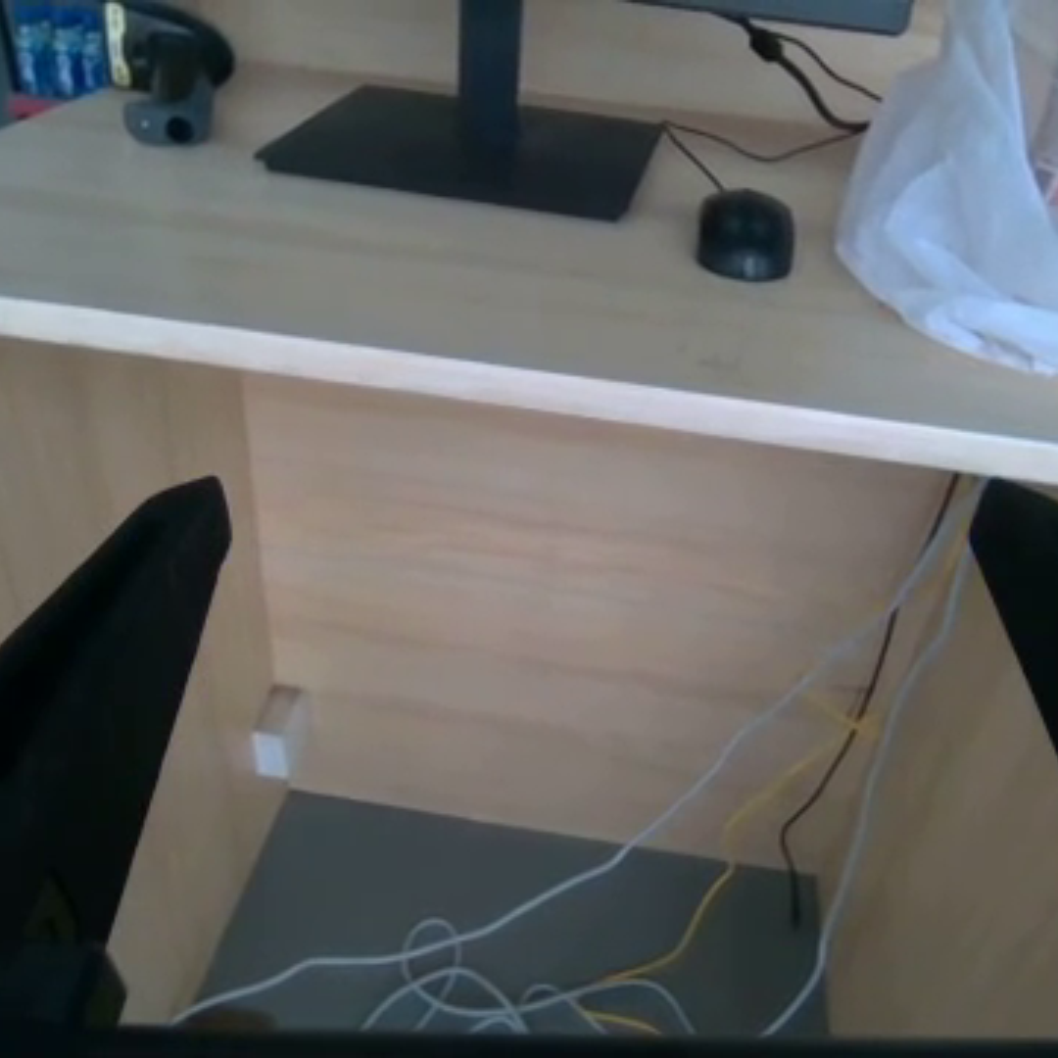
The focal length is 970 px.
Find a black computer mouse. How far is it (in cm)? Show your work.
Location: (745, 251)
Edge pixels: (702, 231), (796, 239)
Size in pixels = sqrt((796 - 702)^2 + (239 - 231)^2) = 94 px
Actual size: about 5.0 cm
Depth = focal length * actual size / size in pixels = 970 * 5.0 / 94 = 51.6 cm
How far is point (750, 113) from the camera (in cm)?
78.7
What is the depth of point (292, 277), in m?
0.46
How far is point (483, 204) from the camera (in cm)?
56.7
